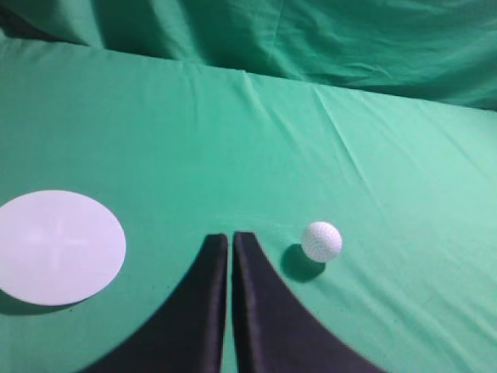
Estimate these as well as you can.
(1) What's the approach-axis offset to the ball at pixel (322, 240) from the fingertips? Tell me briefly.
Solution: Close to 10.1 inches.
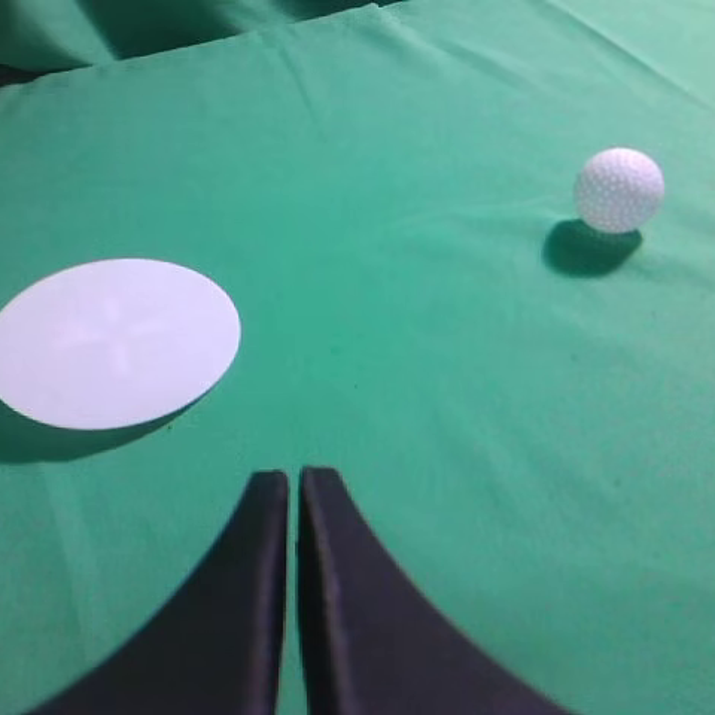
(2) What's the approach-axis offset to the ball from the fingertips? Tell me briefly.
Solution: Close to 9.8 inches.
